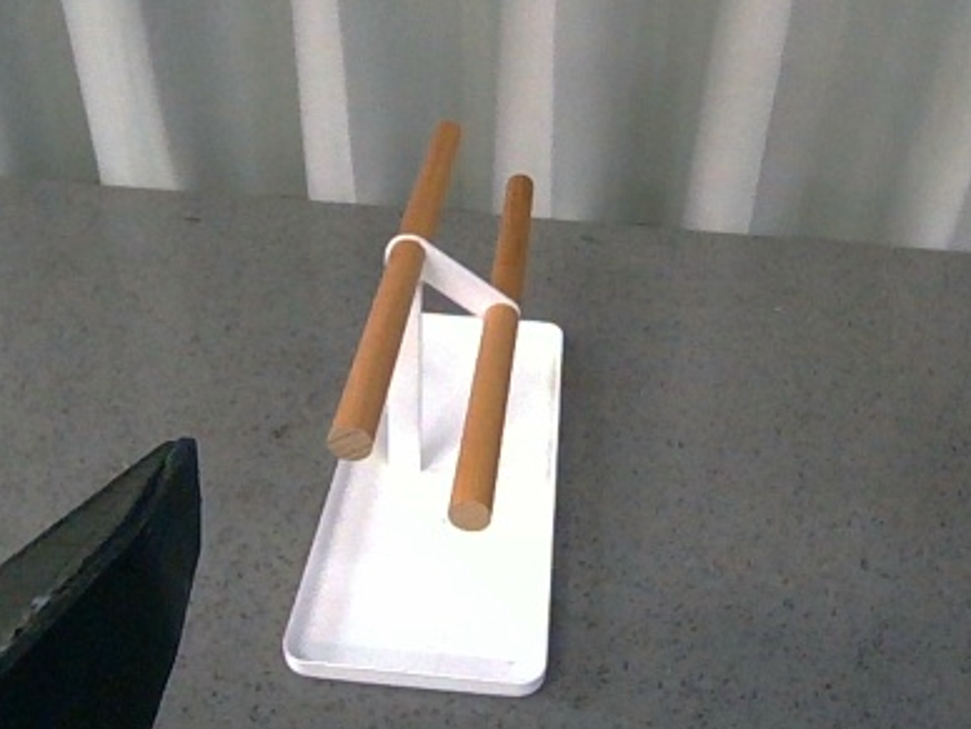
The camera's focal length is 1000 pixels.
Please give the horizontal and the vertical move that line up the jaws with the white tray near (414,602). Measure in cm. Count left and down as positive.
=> (4.9, 26.3)
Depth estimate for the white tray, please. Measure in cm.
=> 42.3
